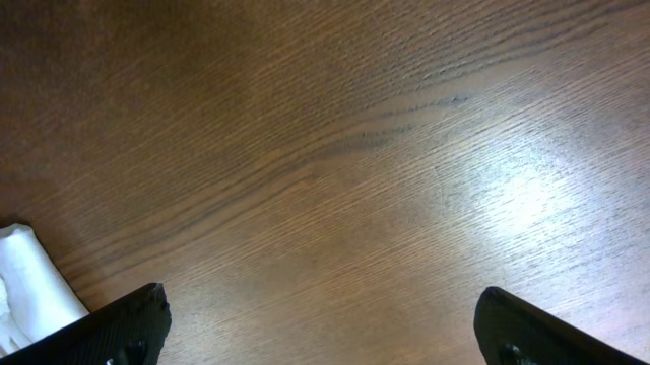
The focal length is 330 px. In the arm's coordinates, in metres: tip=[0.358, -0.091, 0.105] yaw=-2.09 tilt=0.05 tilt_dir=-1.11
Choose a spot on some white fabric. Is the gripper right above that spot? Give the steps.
White fabric: pixel (46, 307)
Going straight down, the gripper lands at: (318, 167)
Gap right in the picture ≈ -0.202 m
Gap up in the picture ≈ -0.110 m
Picture right, in the arm's axes = (cos(yaw), sin(yaw)) = (cos(-2.09), sin(-2.09)) = (-0.496, -0.868)
Picture up, in the arm's axes = (-sin(yaw), cos(yaw)) = (0.868, -0.496)
Move = gap right × picture right + gap up × picture up = -0.202 × (-0.496, -0.868) + (-0.110) × (0.868, -0.496) = (0.005, 0.230) m
Target = tip + move = (0.358, -0.091) + (0.005, 0.230) = (0.363, 0.139) m
Length of the move = √(0.005² + 0.230²) = 0.230 m
Lined up (within 0.02 m)? 0.230 ≥ 0.02, so no
